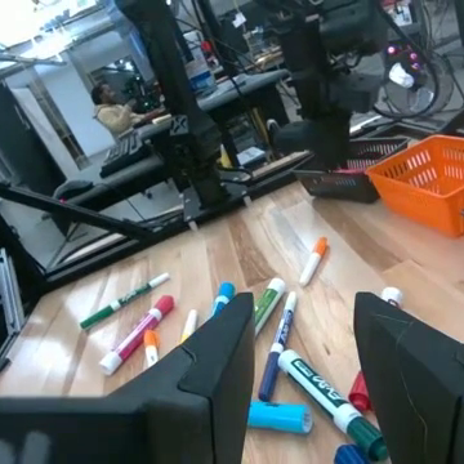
> Which would be the incorrect pick if the instruction was 'take the one on the right in this view', the orange marker located at [150, 339] or the blue marker located at [270, 373]?
The orange marker.
> If a tool sweeps the orange highlighter located at [319, 251] rightward in the camera image, does the orange highlighter located at [319, 251] get closer to the orange marker located at [150, 339]?
No.
> If the camera pans left, does the orange highlighter located at [319, 251] leave the frame earlier or later than whatever is at the centre right now?
Earlier.
